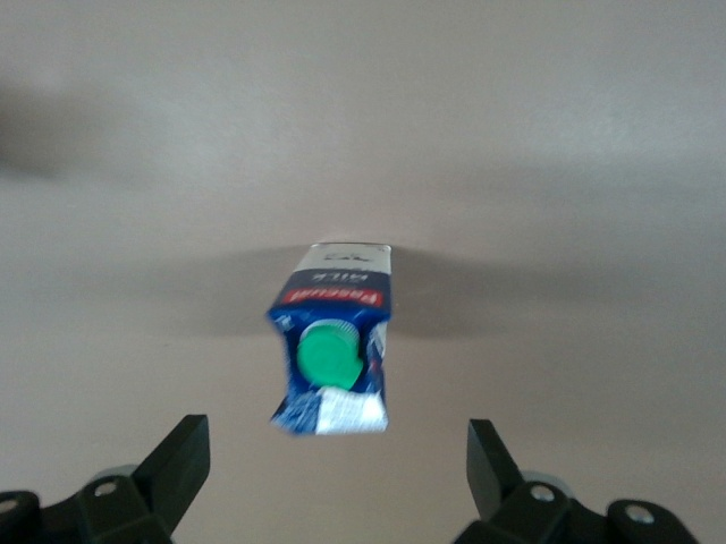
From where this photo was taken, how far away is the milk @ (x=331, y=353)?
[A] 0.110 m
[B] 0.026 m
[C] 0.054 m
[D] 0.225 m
D
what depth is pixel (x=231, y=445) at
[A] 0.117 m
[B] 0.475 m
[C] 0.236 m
B
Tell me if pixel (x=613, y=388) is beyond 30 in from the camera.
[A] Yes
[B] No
B
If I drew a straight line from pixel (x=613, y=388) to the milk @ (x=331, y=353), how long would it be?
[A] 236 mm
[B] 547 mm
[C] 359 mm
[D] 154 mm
C
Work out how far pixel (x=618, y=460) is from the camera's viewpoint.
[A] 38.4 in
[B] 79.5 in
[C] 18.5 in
C
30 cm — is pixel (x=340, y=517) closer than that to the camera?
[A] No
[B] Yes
A
